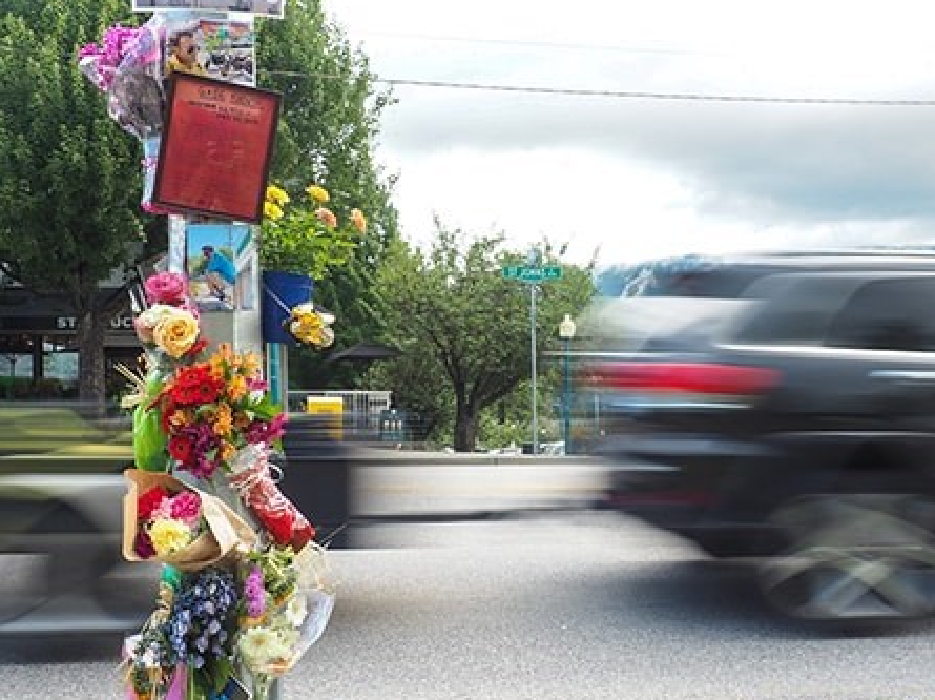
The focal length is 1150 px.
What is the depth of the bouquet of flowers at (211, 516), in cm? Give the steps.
Endpoints: (122, 513), (256, 536)
Real size ≈ 34.3 cm
Size in the image = sqrt((256 - 122)^2 + (536 - 513)^2) = 136 px
Distance from the camera = focal length * real size / size in the image = 1150 * 34.3 / 136 = 290.0 cm
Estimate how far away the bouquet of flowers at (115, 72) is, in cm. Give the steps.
Endpoints: (145, 22), (145, 139)
Real size ≈ 34.1 cm
Size in the image = 139 - 22 = 117 px
Distance from the camera = focal length * real size / size in the image = 1150 * 34.1 / 117 = 335.2 cm
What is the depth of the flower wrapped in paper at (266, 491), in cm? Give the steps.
Endpoints: (239, 452), (299, 552)
Real size ≈ 31.7 cm
Size in the image = sqrt((299 - 239)^2 + (552 - 452)^2) = 117 px
Distance from the camera = focal length * real size / size in the image = 1150 * 31.7 / 117 = 311.6 cm
